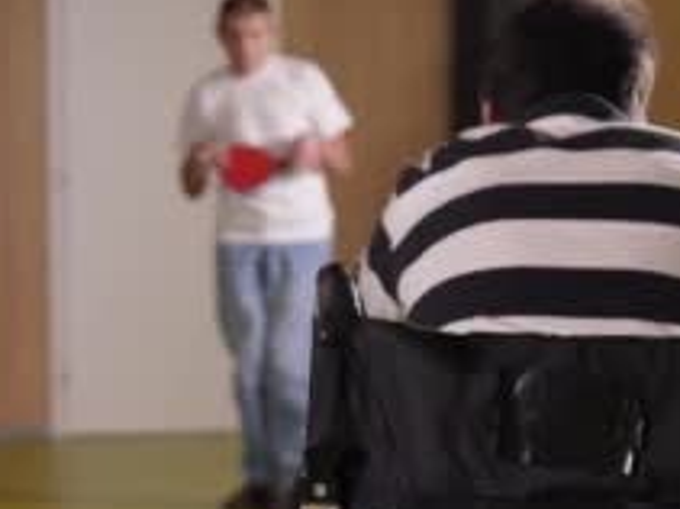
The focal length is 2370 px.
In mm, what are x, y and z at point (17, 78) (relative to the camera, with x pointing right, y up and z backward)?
(-1173, 642, -8583)

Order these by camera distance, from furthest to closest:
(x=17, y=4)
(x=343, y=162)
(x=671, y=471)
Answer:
(x=17, y=4) > (x=343, y=162) > (x=671, y=471)

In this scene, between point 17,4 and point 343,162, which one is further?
point 17,4

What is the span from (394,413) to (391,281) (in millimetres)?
202

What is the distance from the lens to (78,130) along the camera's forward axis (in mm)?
8626

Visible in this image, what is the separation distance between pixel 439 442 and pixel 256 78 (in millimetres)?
4649

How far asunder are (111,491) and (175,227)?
74.8 inches

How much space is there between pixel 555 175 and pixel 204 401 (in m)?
6.62

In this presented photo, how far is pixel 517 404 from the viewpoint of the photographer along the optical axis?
204cm

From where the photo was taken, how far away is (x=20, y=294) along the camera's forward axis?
8614 millimetres

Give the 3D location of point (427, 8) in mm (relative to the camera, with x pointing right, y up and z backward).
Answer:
(322, 920, -8918)

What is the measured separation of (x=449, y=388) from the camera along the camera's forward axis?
2.05 m

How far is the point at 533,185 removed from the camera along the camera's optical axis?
2.17m

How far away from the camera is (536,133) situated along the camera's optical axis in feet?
7.26

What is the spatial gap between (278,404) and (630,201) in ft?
14.0

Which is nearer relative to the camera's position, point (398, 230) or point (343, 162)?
point (398, 230)

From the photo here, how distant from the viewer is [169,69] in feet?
28.4

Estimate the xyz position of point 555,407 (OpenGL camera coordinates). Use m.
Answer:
(0.18, -0.13, -2.03)

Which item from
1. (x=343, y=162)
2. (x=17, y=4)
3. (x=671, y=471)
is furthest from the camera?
(x=17, y=4)

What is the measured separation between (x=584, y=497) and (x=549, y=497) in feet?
0.10

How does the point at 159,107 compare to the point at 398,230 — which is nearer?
the point at 398,230

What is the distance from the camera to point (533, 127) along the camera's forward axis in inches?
87.6

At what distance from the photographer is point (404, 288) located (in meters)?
2.23
